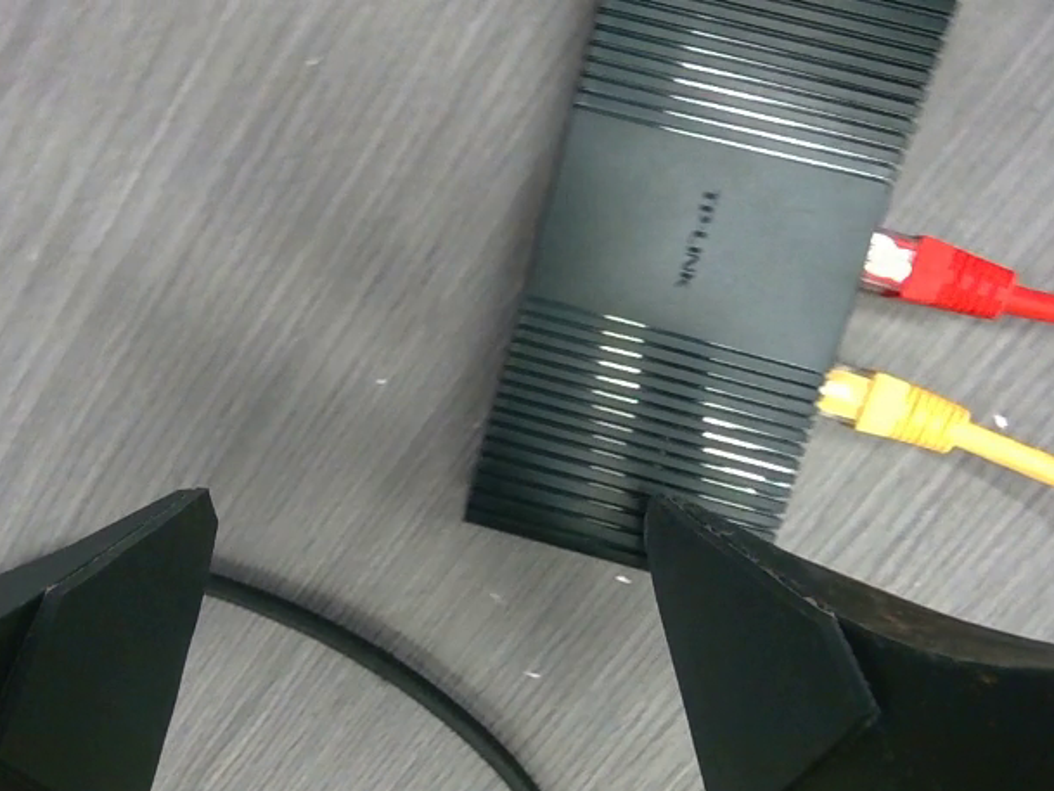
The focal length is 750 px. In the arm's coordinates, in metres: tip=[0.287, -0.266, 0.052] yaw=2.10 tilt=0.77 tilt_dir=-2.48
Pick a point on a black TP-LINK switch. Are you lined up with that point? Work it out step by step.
Black TP-LINK switch: at (750, 96)
Where the gripper would land if lowered straight down: (447, 471)
Offset right in the picture ≈ 0.062 m
Offset up in the picture ≈ 0.081 m
Picture right, in the arm's axes = (cos(yaw), sin(yaw)) = (cos(2.10), sin(2.10)) = (-0.505, 0.863)
Picture up, in the arm's axes = (-sin(yaw), cos(yaw)) = (-0.863, -0.505)
Move = offset right × picture right + offset up × picture up = 0.062 × (-0.505, 0.863) + 0.081 × (-0.863, -0.505) = (-0.101, 0.013) m
Goal = tip + move = (0.287, -0.266) + (-0.101, 0.013) = (0.186, -0.253) m
Distance to move = √((-0.101)² + 0.013²) = 0.102 m
Lined up (within 0.02 m)? 0.102 ≥ 0.02, so no
